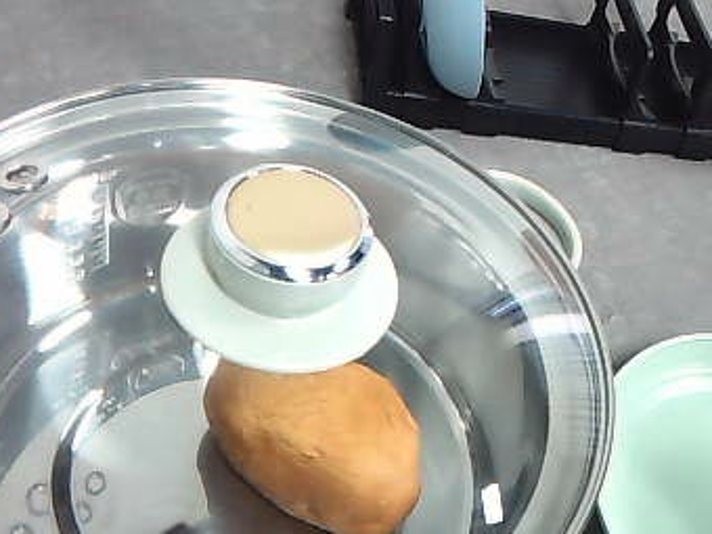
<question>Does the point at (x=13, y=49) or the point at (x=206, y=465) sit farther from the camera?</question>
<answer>point at (x=13, y=49)</answer>
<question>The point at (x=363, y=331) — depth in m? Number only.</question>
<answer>0.291</answer>
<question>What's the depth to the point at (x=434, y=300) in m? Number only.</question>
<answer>0.419</answer>
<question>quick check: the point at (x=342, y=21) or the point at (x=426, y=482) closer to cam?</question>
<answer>point at (x=426, y=482)</answer>
